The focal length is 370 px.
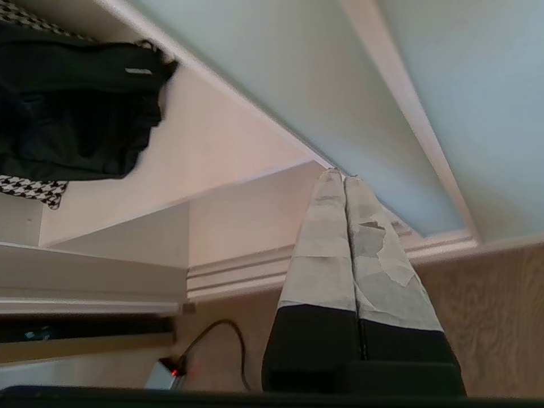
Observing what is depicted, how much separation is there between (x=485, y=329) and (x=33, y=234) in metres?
1.06

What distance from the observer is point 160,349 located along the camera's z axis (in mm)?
1305

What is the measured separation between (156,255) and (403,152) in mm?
916

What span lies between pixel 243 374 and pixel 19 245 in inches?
26.71

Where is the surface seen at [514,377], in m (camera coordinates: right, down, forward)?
(0.538, 0.385, 0.751)

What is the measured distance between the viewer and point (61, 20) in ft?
2.56

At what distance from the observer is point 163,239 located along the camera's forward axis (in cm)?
116.9

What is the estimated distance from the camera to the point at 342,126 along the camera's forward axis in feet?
1.08

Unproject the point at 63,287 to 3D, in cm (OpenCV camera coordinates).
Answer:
(-48.9, 19.8, 90.8)

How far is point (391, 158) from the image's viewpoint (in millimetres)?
402

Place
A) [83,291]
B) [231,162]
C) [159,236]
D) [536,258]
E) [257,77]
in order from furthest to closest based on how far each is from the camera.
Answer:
[159,236]
[83,291]
[536,258]
[231,162]
[257,77]

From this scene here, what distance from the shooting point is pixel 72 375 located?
1.52 metres

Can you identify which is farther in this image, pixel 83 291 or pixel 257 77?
pixel 83 291

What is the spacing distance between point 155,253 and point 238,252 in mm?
245

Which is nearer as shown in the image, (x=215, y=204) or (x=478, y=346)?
(x=478, y=346)

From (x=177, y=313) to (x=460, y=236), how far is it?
35.40 inches

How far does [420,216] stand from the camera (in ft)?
2.17

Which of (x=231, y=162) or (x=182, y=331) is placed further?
(x=182, y=331)

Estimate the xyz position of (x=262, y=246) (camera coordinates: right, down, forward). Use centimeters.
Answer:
(-2.4, 12.6, 110.1)

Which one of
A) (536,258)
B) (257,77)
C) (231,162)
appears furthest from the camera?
(536,258)

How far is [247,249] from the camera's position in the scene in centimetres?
112.6

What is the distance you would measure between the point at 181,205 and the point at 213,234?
0.16 metres

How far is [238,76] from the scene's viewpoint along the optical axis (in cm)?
26.6
